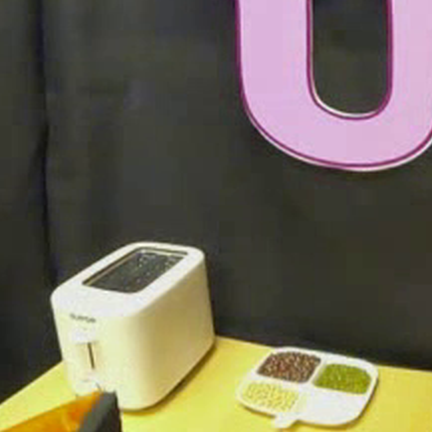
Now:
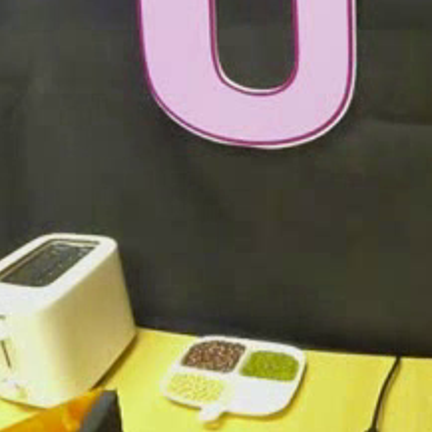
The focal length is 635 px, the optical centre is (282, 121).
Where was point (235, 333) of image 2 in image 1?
[312, 346]
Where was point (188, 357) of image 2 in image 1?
[264, 367]
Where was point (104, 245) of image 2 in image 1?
[191, 256]
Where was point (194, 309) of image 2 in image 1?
[274, 321]
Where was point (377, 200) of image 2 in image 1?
out of view
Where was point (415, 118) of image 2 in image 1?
out of view
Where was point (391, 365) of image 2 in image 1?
out of view
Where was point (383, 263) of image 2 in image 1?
out of view
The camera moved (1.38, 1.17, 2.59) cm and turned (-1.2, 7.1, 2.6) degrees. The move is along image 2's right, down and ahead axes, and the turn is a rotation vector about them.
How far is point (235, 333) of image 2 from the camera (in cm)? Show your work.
Match in image 1: (312, 346)
Lens distortion: too large to triangulate
Estimated depth ≈ 70.7 cm
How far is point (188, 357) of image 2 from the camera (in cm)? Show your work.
Match in image 1: (264, 367)
Lens distortion: too large to triangulate
Estimated depth ≈ 63.7 cm
